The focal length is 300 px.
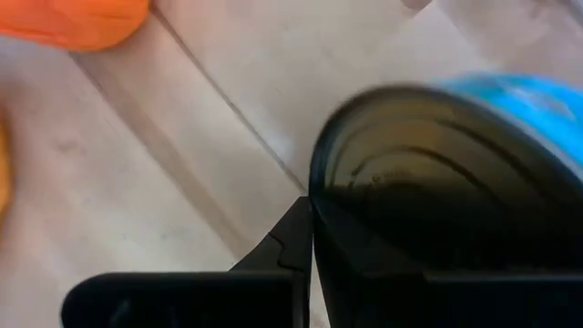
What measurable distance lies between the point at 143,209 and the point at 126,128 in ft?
0.13

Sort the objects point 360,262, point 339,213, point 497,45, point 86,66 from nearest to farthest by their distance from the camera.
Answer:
point 360,262 → point 339,213 → point 497,45 → point 86,66

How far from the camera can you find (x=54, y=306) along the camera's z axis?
0.15m

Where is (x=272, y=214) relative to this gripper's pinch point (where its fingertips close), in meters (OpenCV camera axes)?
(-0.018, 0.005, 0.021)

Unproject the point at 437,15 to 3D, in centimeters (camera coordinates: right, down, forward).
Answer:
(5.6, -5.5, 11.1)

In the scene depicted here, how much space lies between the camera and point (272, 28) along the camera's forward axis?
0.12 metres

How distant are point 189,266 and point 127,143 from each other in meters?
0.06

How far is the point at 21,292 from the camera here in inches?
6.18

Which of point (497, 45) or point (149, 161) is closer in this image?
point (497, 45)

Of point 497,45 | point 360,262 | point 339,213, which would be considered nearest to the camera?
point 360,262

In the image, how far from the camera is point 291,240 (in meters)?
0.07

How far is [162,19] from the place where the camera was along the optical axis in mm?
126

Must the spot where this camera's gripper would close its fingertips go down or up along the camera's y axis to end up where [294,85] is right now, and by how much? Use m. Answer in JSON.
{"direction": "up", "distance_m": 0.050}

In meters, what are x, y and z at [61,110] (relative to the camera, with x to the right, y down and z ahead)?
(-0.108, -0.024, 0.139)

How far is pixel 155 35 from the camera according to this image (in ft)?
0.42

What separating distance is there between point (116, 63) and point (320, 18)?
0.09 m

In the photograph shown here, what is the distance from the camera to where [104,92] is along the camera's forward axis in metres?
0.13

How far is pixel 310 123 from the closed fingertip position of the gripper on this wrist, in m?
0.04

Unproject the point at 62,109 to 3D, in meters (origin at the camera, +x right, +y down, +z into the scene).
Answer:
(-0.107, -0.024, 0.139)

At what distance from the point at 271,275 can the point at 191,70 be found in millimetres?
113

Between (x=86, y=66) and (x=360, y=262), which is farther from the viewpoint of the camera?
(x=86, y=66)

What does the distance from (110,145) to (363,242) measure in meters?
0.12

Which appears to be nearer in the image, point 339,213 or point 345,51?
point 339,213

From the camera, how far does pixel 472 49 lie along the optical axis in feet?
0.36

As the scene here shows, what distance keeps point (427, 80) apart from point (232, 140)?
0.08 meters

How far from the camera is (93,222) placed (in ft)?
0.47

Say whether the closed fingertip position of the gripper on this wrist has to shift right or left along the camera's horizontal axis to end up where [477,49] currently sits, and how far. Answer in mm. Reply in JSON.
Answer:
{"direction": "right", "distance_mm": 60}
